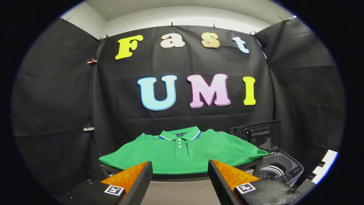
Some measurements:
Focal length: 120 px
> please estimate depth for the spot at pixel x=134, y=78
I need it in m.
0.933 meters or so.
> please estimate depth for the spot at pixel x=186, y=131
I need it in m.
0.456 meters or so.
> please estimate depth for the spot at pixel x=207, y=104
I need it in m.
0.952 meters or so.
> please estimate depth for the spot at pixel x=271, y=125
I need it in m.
0.508 meters or so.
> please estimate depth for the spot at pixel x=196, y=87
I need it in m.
0.960 meters or so.
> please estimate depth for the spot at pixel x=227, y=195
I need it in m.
0.056 meters or so.
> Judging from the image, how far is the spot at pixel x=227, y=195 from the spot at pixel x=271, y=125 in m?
0.659 meters
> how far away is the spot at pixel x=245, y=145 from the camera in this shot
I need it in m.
Depth: 0.237 meters.
